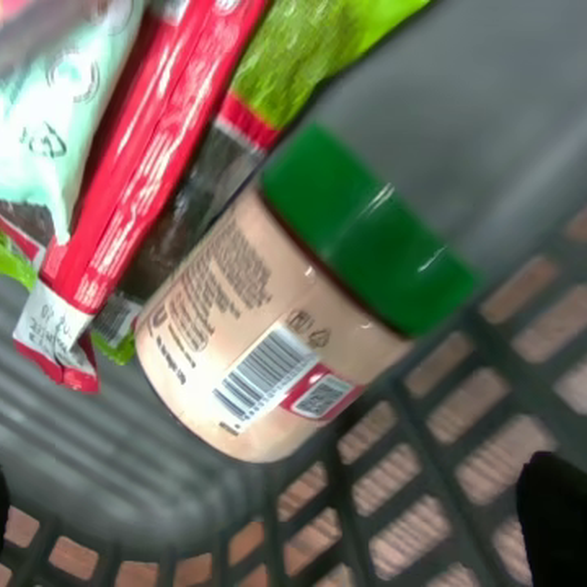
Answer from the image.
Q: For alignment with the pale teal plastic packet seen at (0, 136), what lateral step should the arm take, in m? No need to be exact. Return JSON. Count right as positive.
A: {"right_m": -0.07}
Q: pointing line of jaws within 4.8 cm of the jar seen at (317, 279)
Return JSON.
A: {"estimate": true}
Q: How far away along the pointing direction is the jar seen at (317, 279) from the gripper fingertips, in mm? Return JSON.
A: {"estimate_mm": 44}
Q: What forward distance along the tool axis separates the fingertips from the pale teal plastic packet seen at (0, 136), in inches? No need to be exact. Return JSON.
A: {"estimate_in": 3}
